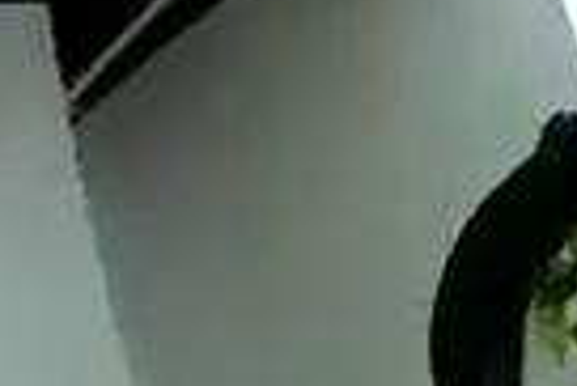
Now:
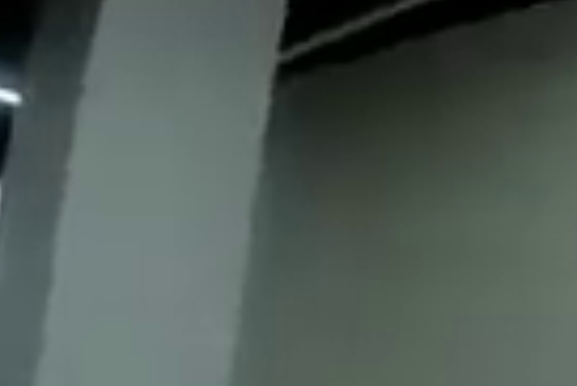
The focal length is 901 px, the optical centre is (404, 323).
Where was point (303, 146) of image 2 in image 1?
[120, 171]
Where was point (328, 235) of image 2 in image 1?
[182, 243]
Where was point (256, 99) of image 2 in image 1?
[60, 144]
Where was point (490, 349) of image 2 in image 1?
[373, 288]
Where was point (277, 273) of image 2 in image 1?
[151, 299]
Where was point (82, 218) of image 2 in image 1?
out of view
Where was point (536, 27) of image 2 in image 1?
out of view
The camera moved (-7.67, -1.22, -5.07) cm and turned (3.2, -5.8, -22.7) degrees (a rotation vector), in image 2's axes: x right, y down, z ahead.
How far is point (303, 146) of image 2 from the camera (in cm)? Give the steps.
Match in image 1: (120, 171)
Lens distortion: too large to triangulate
Estimated depth: about 408.8 cm
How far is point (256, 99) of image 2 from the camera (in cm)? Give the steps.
Match in image 1: (60, 144)
Lens distortion: too large to triangulate
Estimated depth: about 321.7 cm
